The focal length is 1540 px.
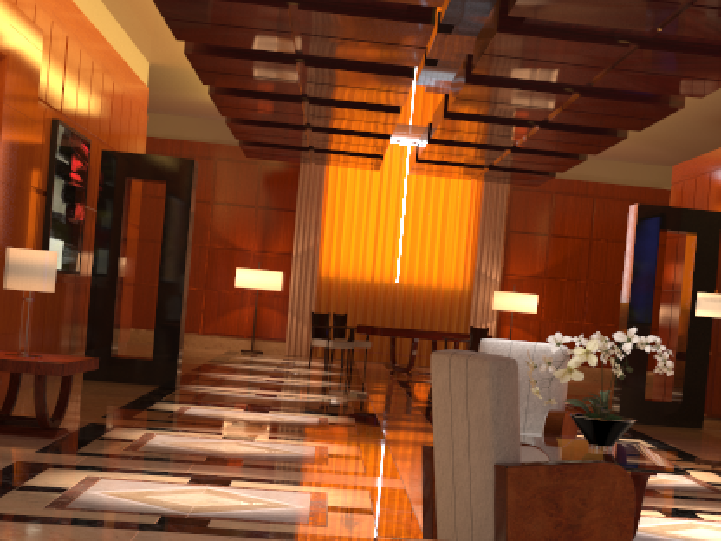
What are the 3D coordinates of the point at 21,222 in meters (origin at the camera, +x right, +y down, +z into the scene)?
(-2.79, -0.38, 13.26)

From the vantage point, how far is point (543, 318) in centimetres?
2875

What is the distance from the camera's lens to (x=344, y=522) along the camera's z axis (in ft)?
25.4

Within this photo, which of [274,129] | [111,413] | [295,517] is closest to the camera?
[295,517]

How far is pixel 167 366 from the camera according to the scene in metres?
17.1

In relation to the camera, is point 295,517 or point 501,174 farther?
point 501,174

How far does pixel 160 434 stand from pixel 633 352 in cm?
717

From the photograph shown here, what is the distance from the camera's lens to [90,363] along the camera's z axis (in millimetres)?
11296

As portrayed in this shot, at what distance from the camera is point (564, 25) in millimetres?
11865

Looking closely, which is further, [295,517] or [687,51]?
[687,51]

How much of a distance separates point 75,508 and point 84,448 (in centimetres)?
276

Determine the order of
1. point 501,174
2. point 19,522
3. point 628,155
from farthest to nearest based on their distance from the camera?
point 628,155, point 501,174, point 19,522

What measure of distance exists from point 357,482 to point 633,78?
553 cm

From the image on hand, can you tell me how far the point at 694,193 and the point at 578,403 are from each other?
13855 millimetres

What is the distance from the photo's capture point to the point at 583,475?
561cm

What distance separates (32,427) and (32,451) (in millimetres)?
1106

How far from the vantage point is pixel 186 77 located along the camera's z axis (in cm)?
2332

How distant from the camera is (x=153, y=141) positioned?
28699mm

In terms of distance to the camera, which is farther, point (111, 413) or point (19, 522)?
point (111, 413)

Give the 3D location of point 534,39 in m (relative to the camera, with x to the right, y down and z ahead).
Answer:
(1.37, -1.81, 12.06)

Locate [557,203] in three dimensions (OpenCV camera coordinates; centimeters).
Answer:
(370, -126, 2878)

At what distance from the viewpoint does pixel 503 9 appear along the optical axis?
11968 mm

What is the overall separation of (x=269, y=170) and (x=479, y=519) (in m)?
23.3
